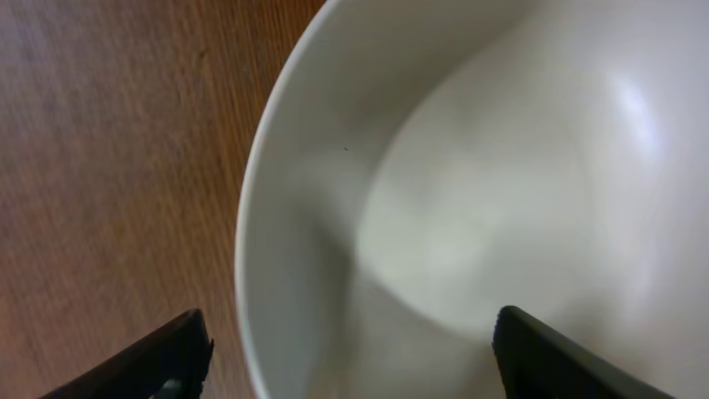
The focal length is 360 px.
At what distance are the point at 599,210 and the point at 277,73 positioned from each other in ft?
0.500

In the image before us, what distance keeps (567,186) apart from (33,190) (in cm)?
20.1

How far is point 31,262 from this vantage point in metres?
0.110

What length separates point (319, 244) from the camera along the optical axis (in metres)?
0.130

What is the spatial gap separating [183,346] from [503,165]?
13.6 centimetres

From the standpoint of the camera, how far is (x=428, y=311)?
5.93 inches

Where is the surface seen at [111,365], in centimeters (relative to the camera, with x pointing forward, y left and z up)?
(6.5, 4.5, -3.0)

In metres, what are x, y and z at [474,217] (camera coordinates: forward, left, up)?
(0.153, -0.050, -0.007)

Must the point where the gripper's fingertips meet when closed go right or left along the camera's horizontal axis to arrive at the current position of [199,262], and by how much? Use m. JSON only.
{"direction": "left", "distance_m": 0.053}

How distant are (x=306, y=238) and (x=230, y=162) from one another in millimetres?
37

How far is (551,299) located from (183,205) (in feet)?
0.537

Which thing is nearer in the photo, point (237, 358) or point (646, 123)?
point (237, 358)

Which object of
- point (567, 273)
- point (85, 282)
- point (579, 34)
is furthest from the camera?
point (567, 273)

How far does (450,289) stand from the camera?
0.153 metres

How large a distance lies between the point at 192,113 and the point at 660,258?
0.666 feet

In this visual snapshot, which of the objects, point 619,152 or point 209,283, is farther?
point 619,152

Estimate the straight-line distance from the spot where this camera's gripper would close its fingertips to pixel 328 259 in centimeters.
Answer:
4.1

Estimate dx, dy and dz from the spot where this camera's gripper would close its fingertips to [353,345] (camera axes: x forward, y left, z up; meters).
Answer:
(0.046, 0.000, -0.023)

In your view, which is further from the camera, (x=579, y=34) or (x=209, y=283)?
(x=579, y=34)

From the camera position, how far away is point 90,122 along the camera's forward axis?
111mm

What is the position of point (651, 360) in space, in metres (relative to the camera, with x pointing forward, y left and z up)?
(0.151, -0.125, -0.068)

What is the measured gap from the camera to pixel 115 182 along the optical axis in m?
0.114

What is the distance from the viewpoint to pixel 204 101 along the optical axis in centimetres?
11.9

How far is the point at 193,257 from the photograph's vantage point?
12.3cm

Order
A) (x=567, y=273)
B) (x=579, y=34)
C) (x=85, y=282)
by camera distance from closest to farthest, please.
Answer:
1. (x=85, y=282)
2. (x=579, y=34)
3. (x=567, y=273)

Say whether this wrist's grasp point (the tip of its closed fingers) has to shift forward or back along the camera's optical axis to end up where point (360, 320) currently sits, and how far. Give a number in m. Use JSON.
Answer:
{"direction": "forward", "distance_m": 0.047}

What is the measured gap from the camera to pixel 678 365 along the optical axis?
146mm
